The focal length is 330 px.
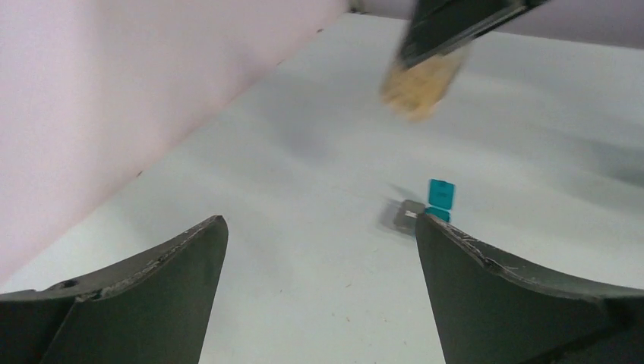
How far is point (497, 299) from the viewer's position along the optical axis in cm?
7.9

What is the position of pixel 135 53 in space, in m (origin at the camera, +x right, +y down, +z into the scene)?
(-0.320, -0.218, 0.548)

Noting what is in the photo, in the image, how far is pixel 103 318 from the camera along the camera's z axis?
0.219ft

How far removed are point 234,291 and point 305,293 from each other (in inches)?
3.70

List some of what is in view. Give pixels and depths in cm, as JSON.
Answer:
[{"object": "pale wall", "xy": [115, 99], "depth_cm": 55.2}]

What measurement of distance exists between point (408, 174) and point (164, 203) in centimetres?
39.8

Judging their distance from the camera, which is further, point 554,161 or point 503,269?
point 554,161

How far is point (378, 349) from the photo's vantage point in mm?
325

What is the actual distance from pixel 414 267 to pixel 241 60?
55.8 cm

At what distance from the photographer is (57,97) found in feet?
1.625

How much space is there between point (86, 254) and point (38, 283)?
0.077 m

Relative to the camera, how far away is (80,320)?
6.1 cm

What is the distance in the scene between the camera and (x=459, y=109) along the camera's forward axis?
0.509m

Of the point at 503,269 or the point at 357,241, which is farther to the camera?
the point at 357,241

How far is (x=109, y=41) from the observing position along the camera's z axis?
517mm

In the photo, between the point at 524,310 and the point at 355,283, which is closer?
the point at 524,310

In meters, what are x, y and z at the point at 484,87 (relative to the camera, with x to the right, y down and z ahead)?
(0.259, -0.153, 0.525)

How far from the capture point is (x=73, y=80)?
1.646ft
